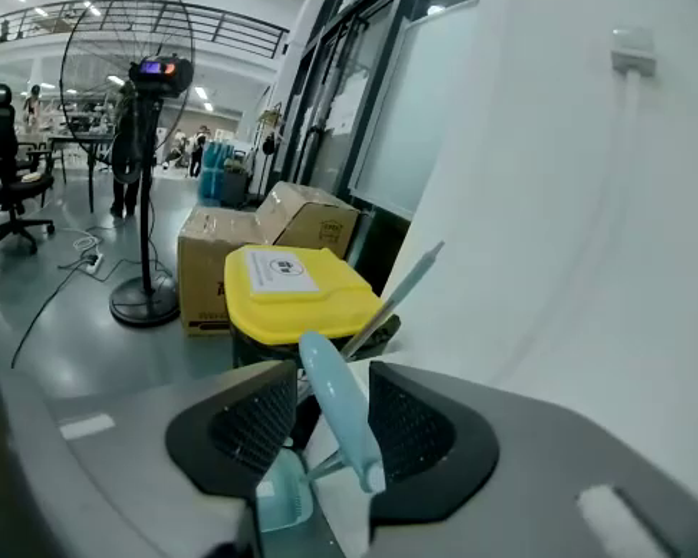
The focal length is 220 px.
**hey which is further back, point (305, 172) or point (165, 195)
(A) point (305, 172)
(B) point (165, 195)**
(B)

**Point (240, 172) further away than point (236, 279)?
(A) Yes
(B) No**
(A)

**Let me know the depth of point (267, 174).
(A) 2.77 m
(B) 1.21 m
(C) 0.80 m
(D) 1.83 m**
(A)

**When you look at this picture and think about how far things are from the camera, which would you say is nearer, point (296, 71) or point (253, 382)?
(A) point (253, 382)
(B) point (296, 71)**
(A)

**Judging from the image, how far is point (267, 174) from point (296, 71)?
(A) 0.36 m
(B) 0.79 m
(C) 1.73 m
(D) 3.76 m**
(C)

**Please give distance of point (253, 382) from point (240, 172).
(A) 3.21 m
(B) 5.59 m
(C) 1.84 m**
(A)

